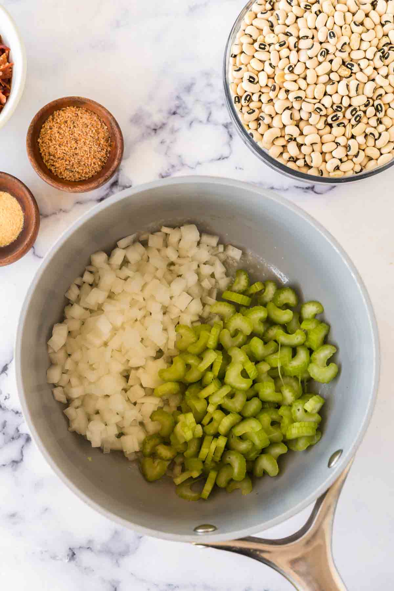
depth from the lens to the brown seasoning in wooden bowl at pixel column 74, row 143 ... 20.9 in
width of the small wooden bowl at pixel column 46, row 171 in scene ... 2.4 in
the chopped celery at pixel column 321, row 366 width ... 0.7 in
